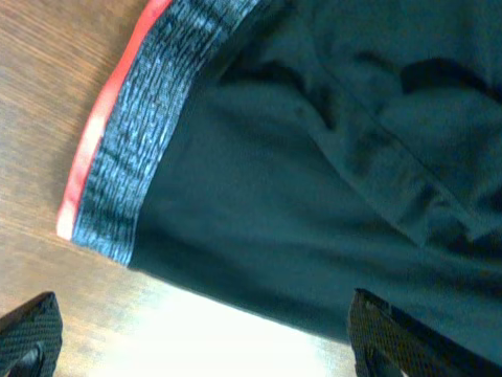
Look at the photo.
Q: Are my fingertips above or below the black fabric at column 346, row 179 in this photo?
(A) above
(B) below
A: B
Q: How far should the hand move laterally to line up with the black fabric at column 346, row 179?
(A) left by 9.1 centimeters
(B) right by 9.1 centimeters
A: B
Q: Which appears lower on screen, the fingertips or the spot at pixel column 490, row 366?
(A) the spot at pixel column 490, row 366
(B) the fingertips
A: A
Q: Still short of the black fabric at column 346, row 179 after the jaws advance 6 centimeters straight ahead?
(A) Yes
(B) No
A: A
